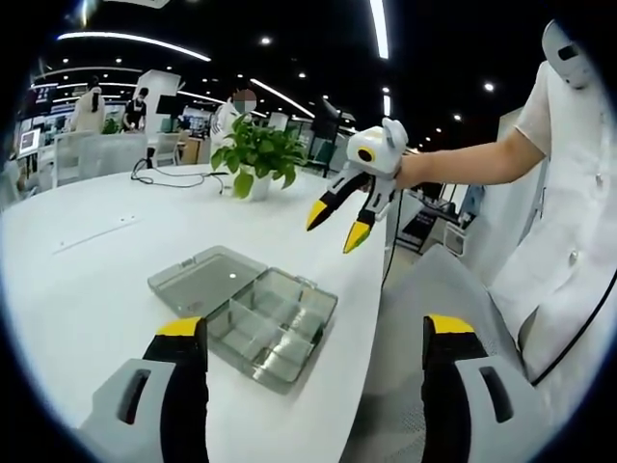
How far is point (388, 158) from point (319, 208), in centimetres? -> About 12.5 centimetres.
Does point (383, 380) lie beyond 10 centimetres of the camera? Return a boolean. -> True
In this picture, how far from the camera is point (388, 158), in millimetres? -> About 254 millimetres.
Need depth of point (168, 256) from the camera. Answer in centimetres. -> About 30.8 centimetres.
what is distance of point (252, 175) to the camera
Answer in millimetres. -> About 644 millimetres.
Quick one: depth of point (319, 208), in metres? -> About 0.304 metres.
